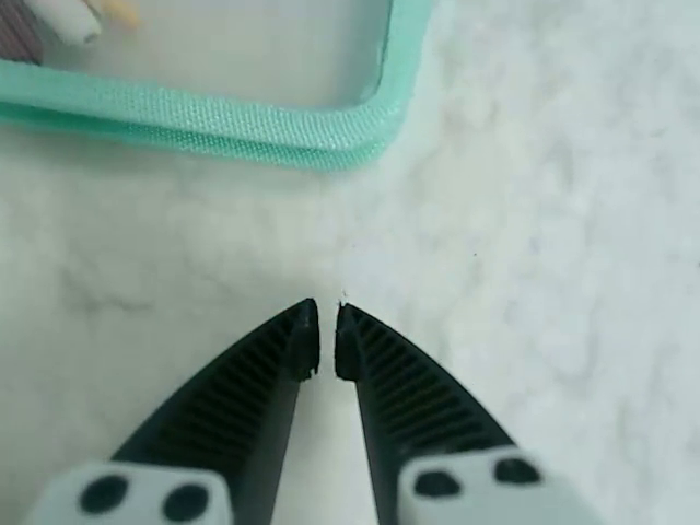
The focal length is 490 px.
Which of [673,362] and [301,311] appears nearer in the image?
[301,311]

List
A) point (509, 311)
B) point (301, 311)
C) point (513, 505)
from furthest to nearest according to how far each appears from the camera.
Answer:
point (509, 311) → point (301, 311) → point (513, 505)

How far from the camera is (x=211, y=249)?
0.556ft

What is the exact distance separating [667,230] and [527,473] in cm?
14.0

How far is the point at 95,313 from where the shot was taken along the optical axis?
0.17 metres

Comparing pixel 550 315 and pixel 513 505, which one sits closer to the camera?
pixel 513 505

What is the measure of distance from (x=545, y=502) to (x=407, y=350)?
4.6 centimetres

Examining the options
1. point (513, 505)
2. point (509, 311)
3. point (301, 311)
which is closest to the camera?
point (513, 505)

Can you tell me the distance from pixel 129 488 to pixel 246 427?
0.075 feet

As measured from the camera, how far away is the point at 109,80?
156mm

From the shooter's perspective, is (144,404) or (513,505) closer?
(513,505)

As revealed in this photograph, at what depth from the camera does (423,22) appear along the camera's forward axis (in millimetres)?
169

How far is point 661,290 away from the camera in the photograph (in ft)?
0.59

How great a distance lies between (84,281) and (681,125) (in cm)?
22.3

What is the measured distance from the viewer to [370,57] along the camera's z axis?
0.18 m

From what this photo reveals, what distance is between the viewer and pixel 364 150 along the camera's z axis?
17.0cm

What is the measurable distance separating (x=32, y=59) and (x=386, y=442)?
17.1cm

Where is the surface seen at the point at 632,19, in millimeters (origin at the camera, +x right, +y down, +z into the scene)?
(104, -93, 189)

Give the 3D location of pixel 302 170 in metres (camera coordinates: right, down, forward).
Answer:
(-0.020, -0.033, 0.174)

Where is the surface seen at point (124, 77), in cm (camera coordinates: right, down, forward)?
(-8.3, -6.6, 17.5)

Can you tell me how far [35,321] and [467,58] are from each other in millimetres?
177

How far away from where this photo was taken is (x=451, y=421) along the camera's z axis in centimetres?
9.4

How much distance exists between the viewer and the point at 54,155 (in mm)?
171
